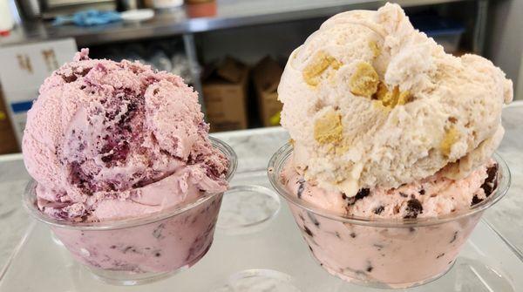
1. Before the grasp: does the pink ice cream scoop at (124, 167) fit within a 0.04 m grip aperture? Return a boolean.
false
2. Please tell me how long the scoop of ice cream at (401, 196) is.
roughly 0.08 m
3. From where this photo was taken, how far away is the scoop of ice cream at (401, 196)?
roughly 0.29 m
